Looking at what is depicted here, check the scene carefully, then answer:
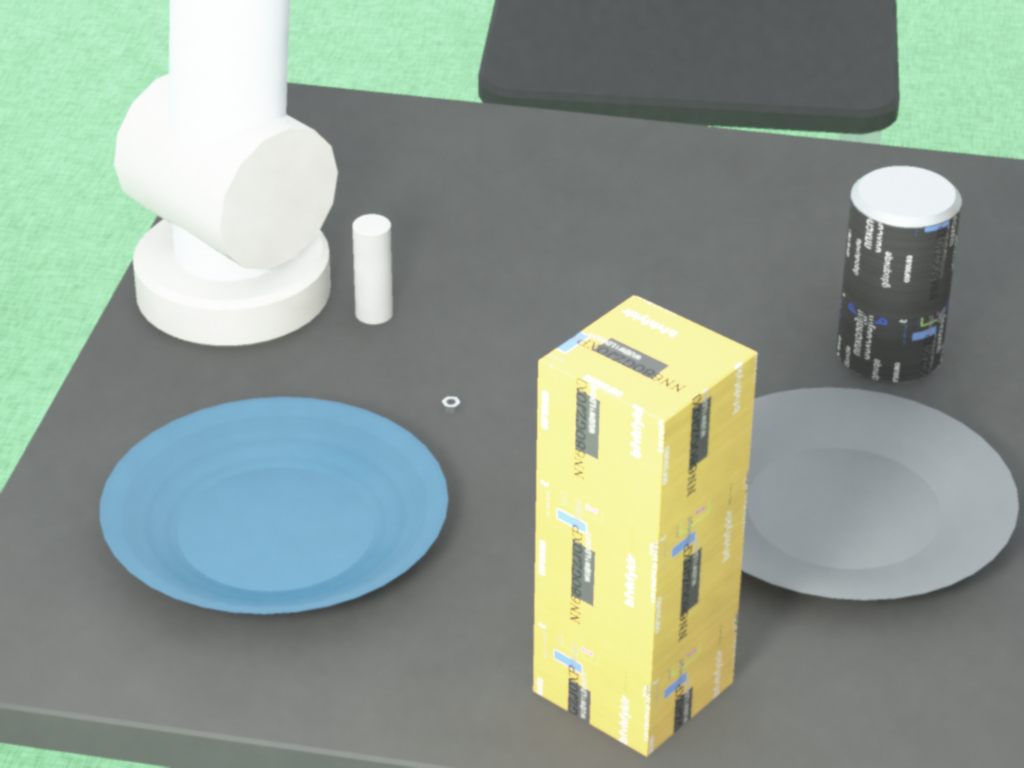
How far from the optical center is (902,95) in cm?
369.2

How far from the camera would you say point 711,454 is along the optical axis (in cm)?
131.3

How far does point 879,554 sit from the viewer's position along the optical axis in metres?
1.518

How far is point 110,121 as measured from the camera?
3620 millimetres

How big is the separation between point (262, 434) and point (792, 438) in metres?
0.315

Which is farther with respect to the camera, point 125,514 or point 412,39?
point 412,39

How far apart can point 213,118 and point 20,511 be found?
265 millimetres

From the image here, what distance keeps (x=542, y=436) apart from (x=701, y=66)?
154.5 centimetres

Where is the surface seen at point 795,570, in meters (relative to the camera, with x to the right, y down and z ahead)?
(0.158, 0.104, 1.495)

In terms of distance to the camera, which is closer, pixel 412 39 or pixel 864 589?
pixel 864 589

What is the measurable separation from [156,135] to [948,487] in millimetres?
526

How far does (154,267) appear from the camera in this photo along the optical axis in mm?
1694

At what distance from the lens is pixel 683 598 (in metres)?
1.351

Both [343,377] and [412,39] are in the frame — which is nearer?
[343,377]

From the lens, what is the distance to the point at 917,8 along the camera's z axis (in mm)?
3897

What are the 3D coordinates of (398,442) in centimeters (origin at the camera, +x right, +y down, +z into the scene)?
(-6.7, 3.4, 157.1)

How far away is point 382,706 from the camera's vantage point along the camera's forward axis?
141.9cm

